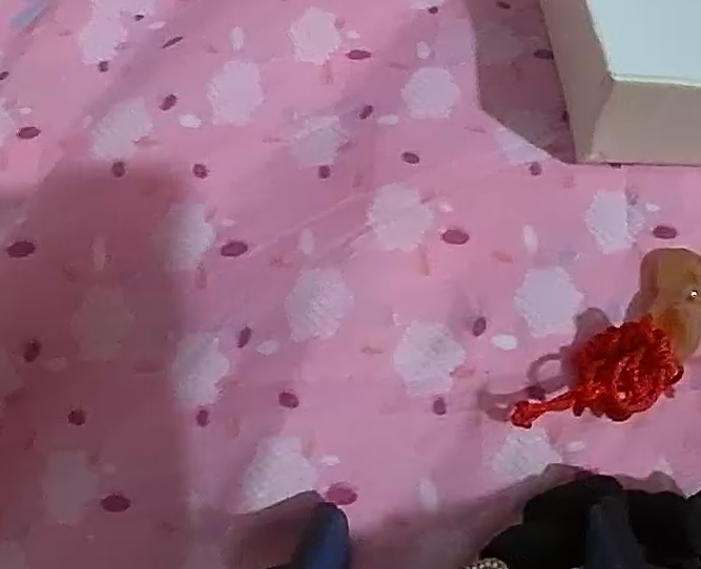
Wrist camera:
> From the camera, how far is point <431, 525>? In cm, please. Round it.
12 cm
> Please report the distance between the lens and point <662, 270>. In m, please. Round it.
0.14 m
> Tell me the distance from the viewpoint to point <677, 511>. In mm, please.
110 mm
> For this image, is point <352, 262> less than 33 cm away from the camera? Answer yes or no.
Yes
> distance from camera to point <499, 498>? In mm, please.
124 mm
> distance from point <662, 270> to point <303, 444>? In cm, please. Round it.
9 cm
